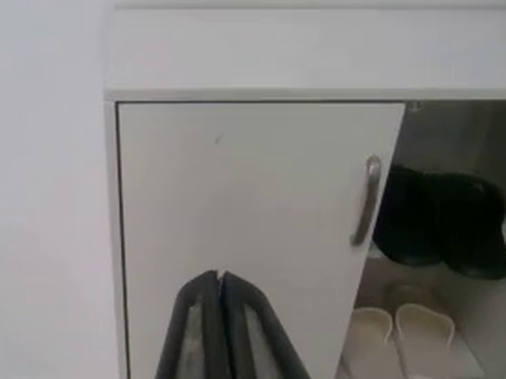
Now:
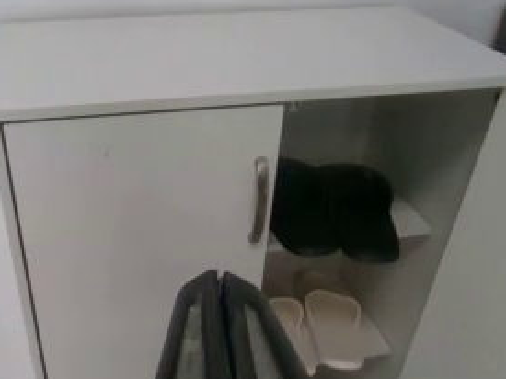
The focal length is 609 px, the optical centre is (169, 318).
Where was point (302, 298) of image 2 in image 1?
[393, 311]
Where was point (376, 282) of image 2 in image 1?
[479, 300]
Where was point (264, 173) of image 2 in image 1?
[375, 174]
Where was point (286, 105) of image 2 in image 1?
[407, 104]
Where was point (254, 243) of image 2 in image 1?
[356, 247]
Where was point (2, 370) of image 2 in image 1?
[81, 353]
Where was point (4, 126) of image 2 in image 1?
[120, 105]
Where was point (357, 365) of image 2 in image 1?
out of view
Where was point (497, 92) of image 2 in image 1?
out of view
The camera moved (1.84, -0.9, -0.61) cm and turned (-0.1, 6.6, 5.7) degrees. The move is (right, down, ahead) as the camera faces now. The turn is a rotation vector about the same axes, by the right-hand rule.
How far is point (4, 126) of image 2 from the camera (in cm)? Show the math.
Match in image 1: (120, 105)
Lens distortion: small
Corrected for the turn = (120, 105) rotated by (0.1, -6.6, -5.7) degrees = (27, 109)
Disparity in x = 27 − 4 = 23 px
Pixels from centre = 27 − 169 = -142 px
Depth = (focal length × move right − pixels from centre × move ahead) ÷ disparity = (609 × 1.84 − (-142) × (-0.61)) ÷ 23 = (1120.56 − 86.62) ÷ 23 = 1033.94 ÷ 23 = 45.0 cm
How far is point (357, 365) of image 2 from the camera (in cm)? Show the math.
Match in image 1: out of view, so can't triangulate
Depth ≈ 79.2 cm
